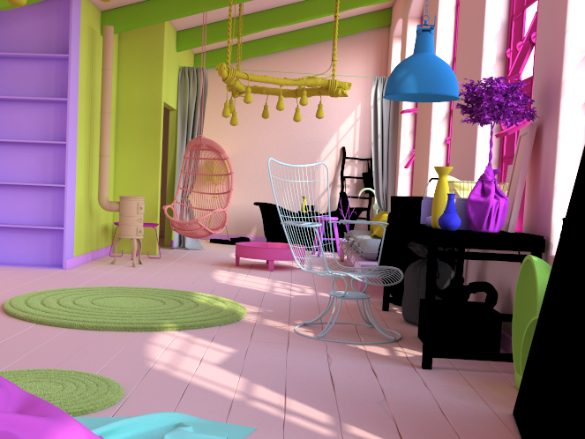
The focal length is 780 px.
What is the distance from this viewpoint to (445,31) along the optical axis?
893 centimetres

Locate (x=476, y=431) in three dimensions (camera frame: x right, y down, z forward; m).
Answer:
(0.81, 0.93, 3.48)

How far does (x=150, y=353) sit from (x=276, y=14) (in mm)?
7916

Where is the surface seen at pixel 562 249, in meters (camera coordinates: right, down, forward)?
(1.23, 0.14, 3.68)

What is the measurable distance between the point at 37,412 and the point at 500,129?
16.8ft

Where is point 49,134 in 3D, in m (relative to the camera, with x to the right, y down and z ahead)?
(-2.72, -0.96, 8.62)

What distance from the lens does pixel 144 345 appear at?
481 centimetres

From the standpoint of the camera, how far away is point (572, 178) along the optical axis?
4641 millimetres

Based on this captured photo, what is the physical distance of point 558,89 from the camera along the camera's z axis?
4655 mm

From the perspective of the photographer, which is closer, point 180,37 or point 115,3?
point 115,3

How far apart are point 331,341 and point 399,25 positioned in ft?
28.5

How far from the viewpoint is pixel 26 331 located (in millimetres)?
5030

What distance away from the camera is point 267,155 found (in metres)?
13.8

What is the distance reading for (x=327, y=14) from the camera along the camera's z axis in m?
11.6

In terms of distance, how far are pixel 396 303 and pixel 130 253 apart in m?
4.74

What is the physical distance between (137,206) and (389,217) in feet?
11.9

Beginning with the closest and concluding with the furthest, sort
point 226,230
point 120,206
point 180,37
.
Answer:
point 120,206
point 180,37
point 226,230

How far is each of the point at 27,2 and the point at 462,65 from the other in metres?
4.23

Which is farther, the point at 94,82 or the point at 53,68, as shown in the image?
the point at 94,82

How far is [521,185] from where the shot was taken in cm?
491

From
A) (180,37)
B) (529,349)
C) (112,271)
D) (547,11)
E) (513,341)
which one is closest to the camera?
(529,349)

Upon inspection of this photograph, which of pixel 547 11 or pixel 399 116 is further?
pixel 399 116

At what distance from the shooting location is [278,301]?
23.0ft
